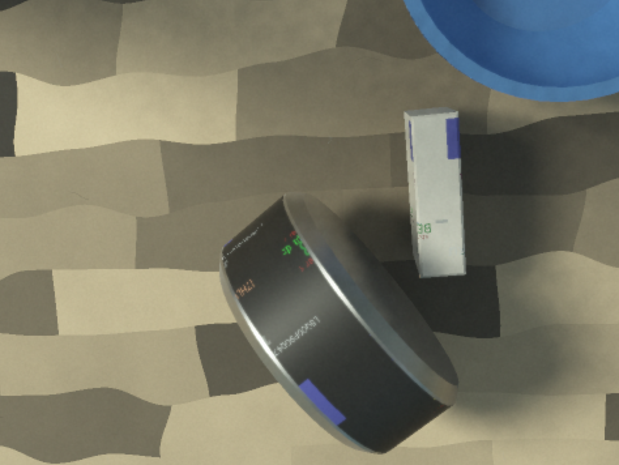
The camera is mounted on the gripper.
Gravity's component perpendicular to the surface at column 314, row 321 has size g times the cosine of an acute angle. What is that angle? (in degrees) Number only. 16
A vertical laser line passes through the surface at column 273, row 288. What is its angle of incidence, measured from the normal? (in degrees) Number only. 37
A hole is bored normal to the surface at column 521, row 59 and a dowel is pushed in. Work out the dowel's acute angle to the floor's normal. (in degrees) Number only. 55
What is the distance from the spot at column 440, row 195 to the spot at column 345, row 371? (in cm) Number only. 7
